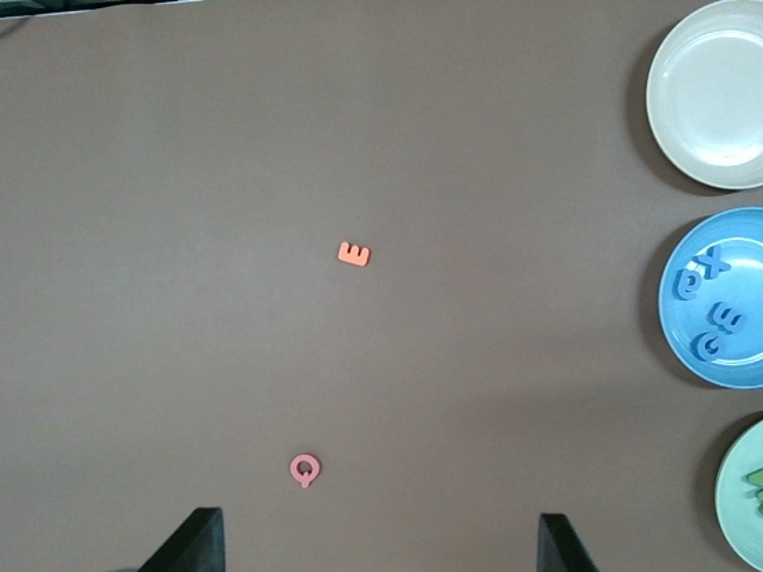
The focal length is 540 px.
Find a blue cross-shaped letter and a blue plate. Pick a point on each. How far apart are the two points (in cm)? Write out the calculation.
Blue cross-shaped letter: at (709, 261), depth ≈ 59.2 cm
Blue plate: at (749, 290), depth ≈ 59.7 cm
Difference in the image plane ≈ 5.8 cm
Depth difference = 59.7 - 59.2 = 0.5 cm
Distance = sqrt(difference in the image plane^2 + depth difference^2) = sqrt(5.8^2 + 0.5^2) = 5.8 cm
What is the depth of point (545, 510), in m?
0.62
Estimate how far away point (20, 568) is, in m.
0.62
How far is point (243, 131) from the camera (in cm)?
59.0
